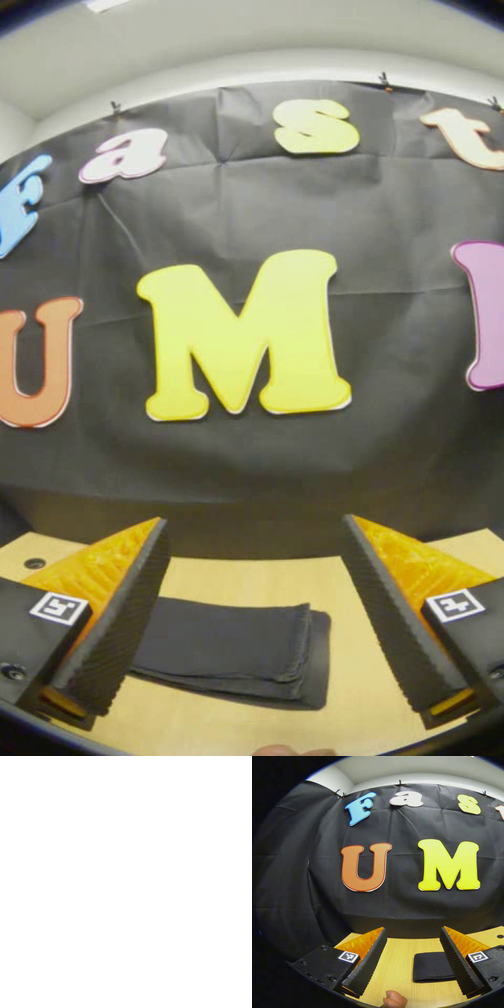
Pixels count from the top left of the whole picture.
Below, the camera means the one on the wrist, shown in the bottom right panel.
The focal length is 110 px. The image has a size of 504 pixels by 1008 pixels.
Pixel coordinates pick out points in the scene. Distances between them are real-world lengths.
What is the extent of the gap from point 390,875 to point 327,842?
50.6 centimetres

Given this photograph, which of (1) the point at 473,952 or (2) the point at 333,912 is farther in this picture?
(2) the point at 333,912

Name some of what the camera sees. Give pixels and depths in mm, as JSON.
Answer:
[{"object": "jeans", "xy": [432, 966], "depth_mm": 284}, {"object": "table", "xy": [399, 962], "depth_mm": 362}]

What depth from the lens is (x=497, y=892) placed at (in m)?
0.348

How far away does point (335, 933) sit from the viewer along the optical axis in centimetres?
70.1

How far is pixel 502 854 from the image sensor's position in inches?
12.30

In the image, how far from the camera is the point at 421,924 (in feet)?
1.687

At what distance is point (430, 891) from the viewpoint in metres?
0.495

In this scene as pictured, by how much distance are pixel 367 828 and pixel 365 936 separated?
2.152 feet

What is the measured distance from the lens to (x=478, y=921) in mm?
412

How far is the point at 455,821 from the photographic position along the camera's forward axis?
1.449 ft

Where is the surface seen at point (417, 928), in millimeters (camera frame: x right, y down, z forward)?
(194, 289, 529)

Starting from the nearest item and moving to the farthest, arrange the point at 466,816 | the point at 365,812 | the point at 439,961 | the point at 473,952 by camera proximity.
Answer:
the point at 473,952 → the point at 439,961 → the point at 466,816 → the point at 365,812

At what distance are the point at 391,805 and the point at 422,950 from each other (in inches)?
38.66

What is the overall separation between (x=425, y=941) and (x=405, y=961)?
212 millimetres

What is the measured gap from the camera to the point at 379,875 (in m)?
0.570

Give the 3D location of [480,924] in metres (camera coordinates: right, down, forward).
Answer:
(0.584, 0.303, 0.407)

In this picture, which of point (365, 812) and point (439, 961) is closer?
point (439, 961)
